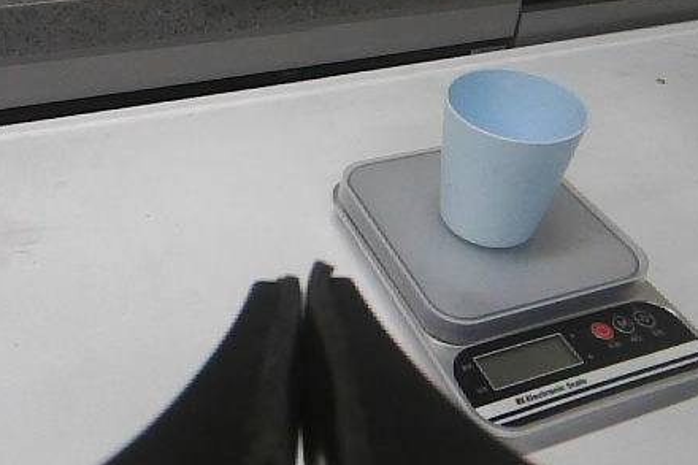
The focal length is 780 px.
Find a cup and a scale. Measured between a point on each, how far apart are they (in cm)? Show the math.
Cup: pixel (513, 122), depth: about 45.9 cm
Scale: pixel (551, 340), depth: about 41.4 cm
Offset across the image: about 11.7 cm
Depth offset = 45.9 - 41.4 = 4.5 cm
Distance = sqrt(offset across the image^2 + depth offset^2) = sqrt(11.7^2 + 4.5^2) = 12.5 cm
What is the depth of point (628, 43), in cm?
76.4
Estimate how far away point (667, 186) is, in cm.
57.2
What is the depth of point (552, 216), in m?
0.475
